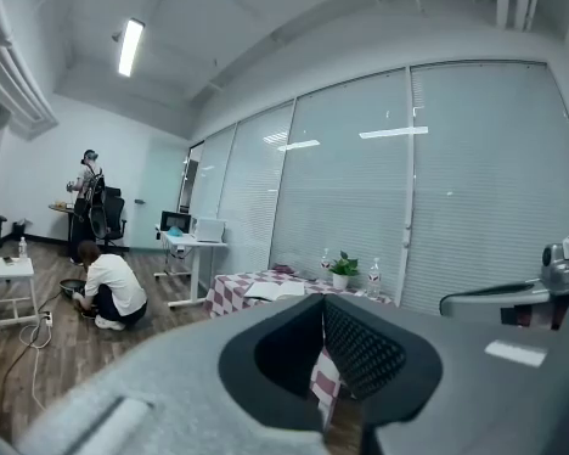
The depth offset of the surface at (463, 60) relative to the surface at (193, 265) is -4.9 ft.
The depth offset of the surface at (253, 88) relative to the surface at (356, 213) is 3.7 ft.
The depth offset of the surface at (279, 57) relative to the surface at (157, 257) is -4.8 ft.
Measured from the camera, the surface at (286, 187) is 5.3 ft away.
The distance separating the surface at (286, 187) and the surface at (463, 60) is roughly 5.8 ft.
